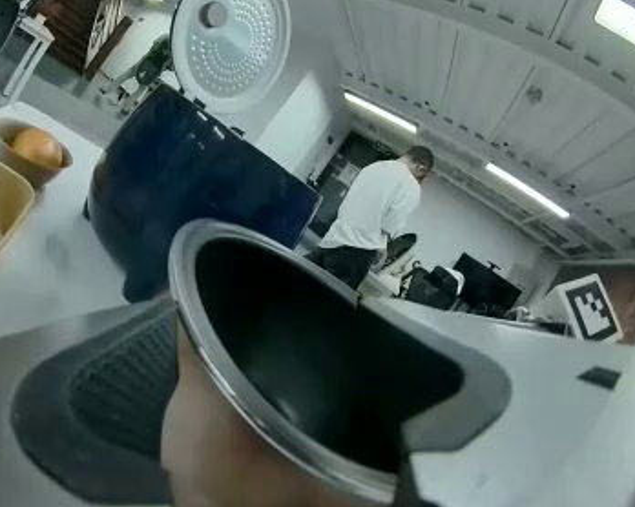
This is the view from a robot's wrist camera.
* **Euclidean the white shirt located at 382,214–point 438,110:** 2.8 m
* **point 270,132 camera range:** 3.4 m
